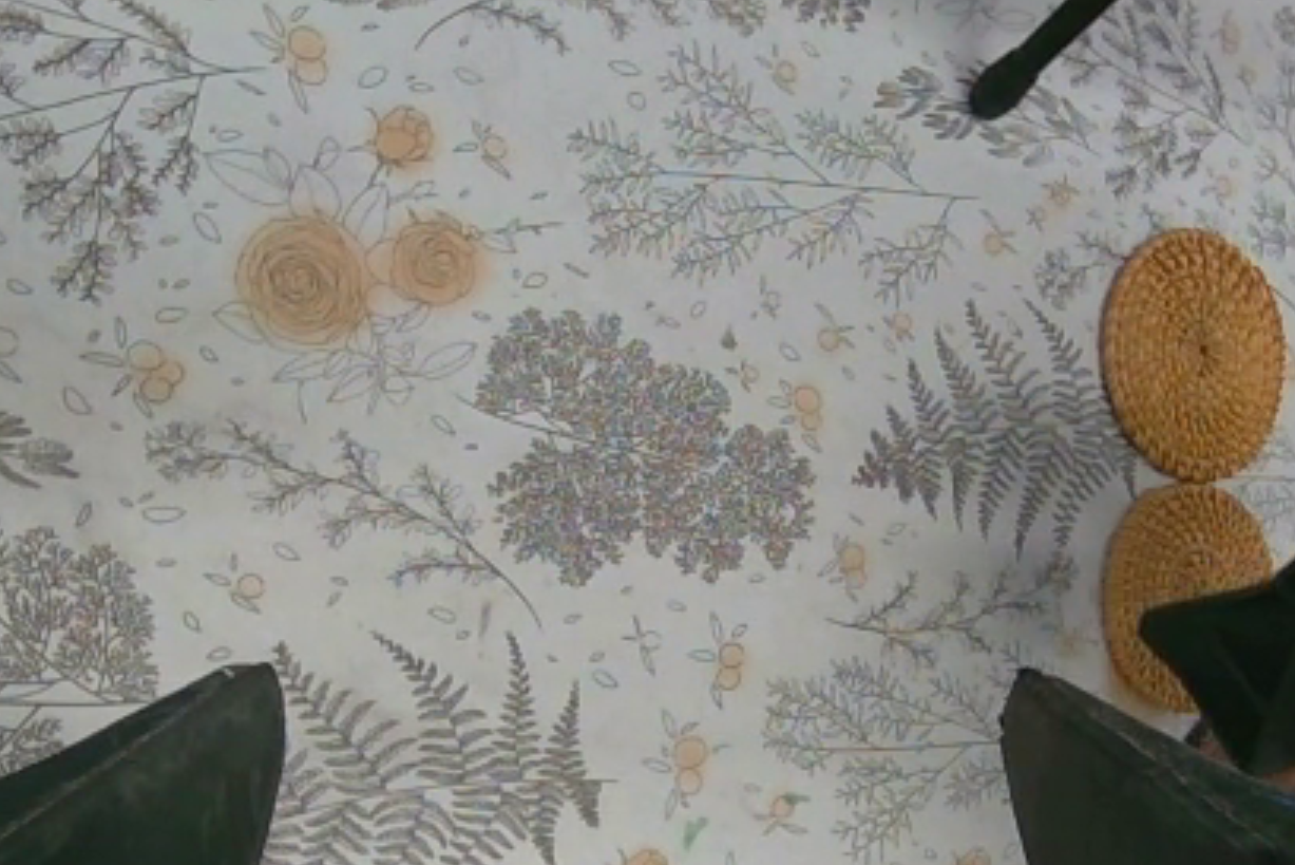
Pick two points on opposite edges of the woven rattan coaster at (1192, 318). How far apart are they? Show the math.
Real size: about 10.6 cm
Edges: (1193, 232), (1193, 480)
Size in pixels = 480 - 232 = 248 px
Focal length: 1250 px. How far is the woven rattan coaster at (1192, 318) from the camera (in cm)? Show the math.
Distance = focal length * real size / size in pixels = 1250 * 10.6 / 248 = 53.4 cm
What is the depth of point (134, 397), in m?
0.352
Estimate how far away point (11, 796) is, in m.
0.099
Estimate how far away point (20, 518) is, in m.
0.340
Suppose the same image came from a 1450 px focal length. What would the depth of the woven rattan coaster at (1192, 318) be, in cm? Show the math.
Distance = focal length * real size / size in pixels = 1450 * 10.6 / 248 = 62.0 cm
